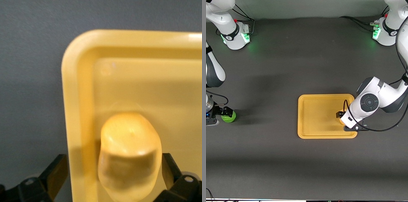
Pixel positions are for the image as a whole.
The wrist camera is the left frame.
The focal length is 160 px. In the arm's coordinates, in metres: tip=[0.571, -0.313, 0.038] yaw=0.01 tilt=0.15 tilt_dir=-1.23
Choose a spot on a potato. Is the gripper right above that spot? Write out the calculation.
Potato: at (129, 160)
Where the gripper would land: (115, 164)
Gap right in the picture: about 0.014 m
Gap up in the picture: about 0.005 m
Picture right, in the arm's axes = (cos(yaw), sin(yaw)) = (cos(0.01), sin(0.01)) = (1.000, 0.010)
Picture up, in the arm's axes = (-sin(yaw), cos(yaw)) = (-0.010, 1.000)
Move = gap right * picture right + gap up * picture up = 0.014 * (1.000, 0.010) + 0.005 * (-0.010, 1.000) = (0.014, 0.005) m
Target = tip + move = (0.571, -0.313) + (0.014, 0.005) = (0.585, -0.308) m
Length of the move = sqrt(0.014^2 + 0.005^2) = 0.015 m
Lined up (within 0.02 m)? 0.015 < 0.02, so yes
